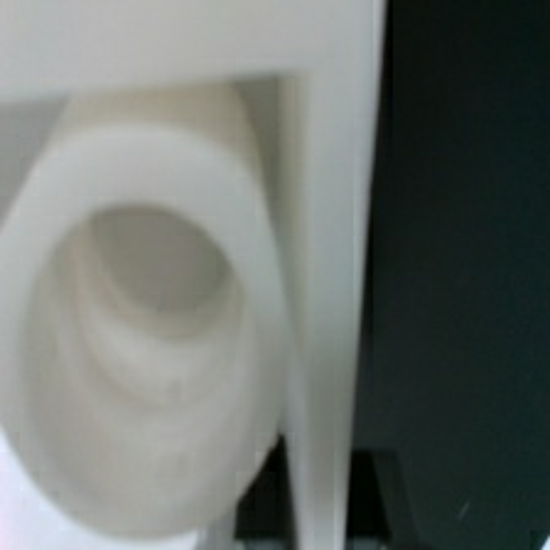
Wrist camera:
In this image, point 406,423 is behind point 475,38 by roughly 3.0 cm.
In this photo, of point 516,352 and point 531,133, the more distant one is point 516,352.
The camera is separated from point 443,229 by 8.9 cm.
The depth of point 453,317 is 9.8 cm.
